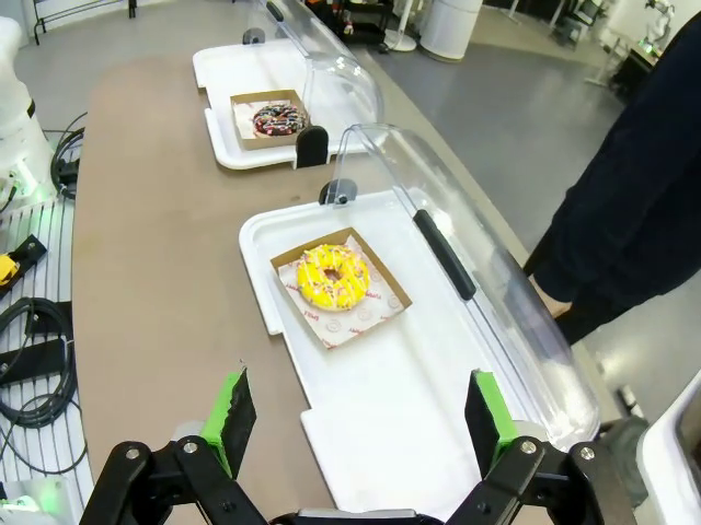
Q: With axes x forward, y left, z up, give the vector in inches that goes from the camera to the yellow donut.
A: (20.1, 1.0, 0.5)
